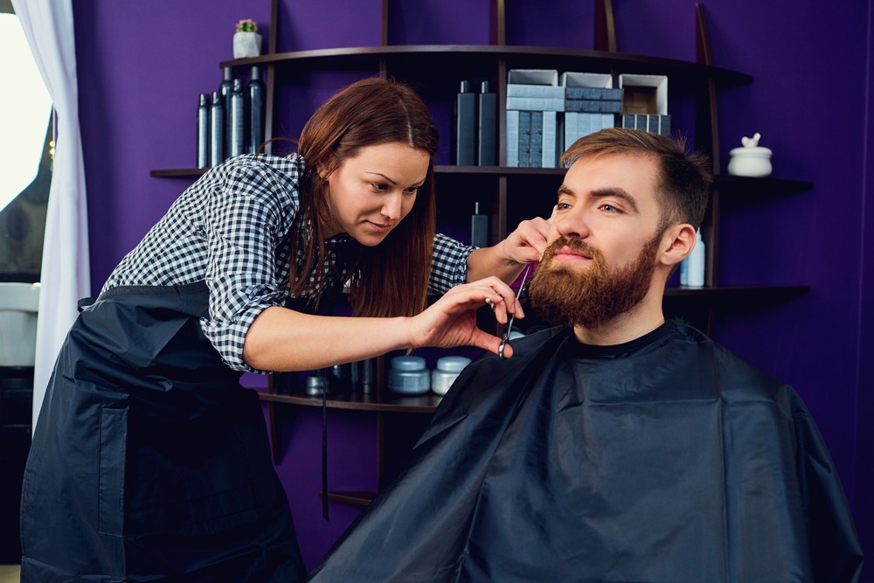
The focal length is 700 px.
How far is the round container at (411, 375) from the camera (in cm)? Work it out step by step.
Endpoints: (387, 375), (430, 375)
Real size ~ 17.4 cm
Apparent size = 430 - 387 = 43 px
Distance = focal length * real size / apparent size = 700 * 17.4 / 43 = 283.3 cm
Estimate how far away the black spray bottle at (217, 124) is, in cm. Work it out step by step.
Endpoints: (217, 91), (216, 165)
Real size ~ 30.1 cm
Apparent size = sqrt((217 - 216)**2 + (165 - 91)**2) = 74 px
Distance = focal length * real size / apparent size = 700 * 30.1 / 74 = 284.7 cm
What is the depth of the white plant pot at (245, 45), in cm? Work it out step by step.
Endpoints: (232, 45), (261, 45)
Real size ~ 12.0 cm
Apparent size = 261 - 232 = 29 px
Distance = focal length * real size / apparent size = 700 * 12.0 / 29 = 289.7 cm
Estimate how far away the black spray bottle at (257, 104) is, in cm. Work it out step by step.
Endpoints: (257, 66), (256, 151)
Real size ~ 34.2 cm
Apparent size = sqrt((257 - 256)**2 + (151 - 66)**2) = 85 px
Distance = focal length * real size / apparent size = 700 * 34.2 / 85 = 281.6 cm
